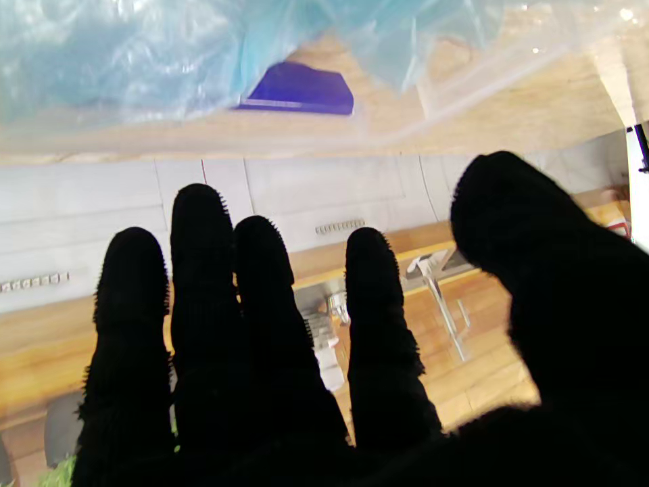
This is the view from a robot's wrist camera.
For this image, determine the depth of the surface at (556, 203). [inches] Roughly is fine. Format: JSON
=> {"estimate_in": 3}
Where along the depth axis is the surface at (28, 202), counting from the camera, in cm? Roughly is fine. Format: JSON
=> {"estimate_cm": 30}
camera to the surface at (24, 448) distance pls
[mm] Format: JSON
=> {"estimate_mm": 281}
